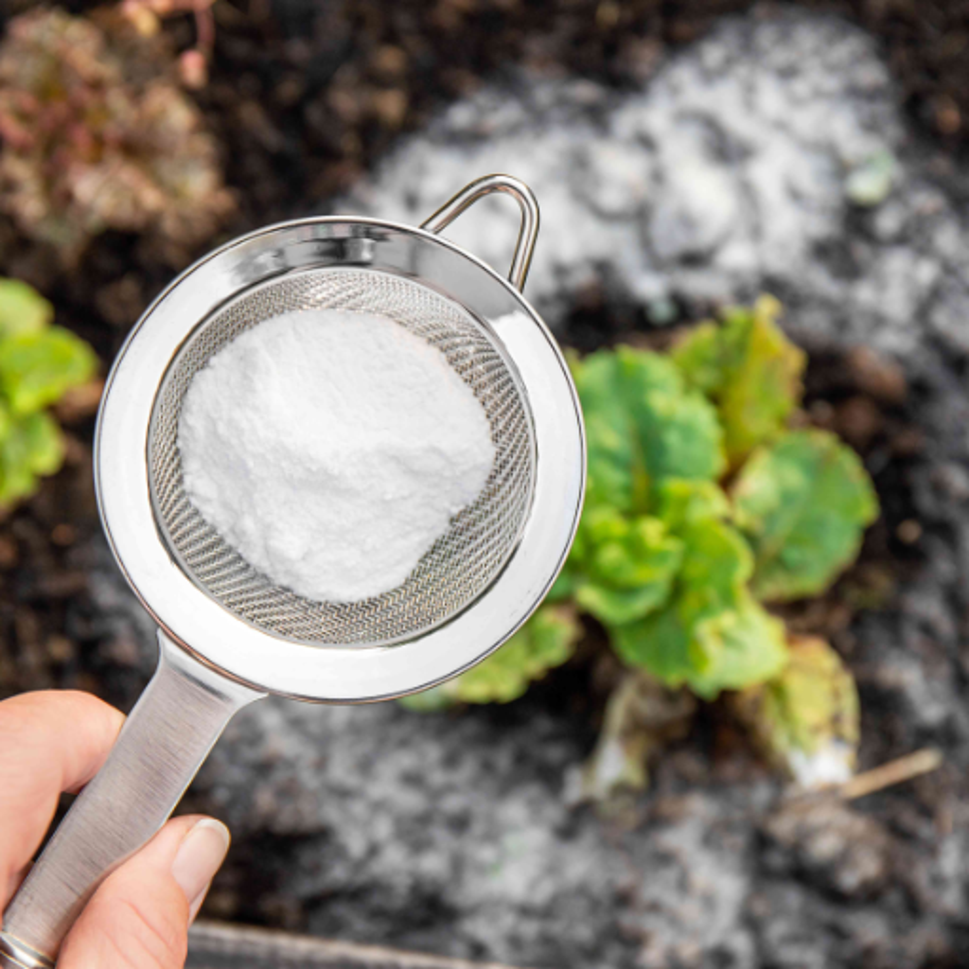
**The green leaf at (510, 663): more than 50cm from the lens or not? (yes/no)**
no

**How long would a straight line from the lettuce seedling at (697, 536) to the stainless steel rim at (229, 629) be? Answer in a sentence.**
My estimate is 13.7cm.

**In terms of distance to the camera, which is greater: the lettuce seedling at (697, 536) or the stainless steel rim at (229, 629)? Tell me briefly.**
the lettuce seedling

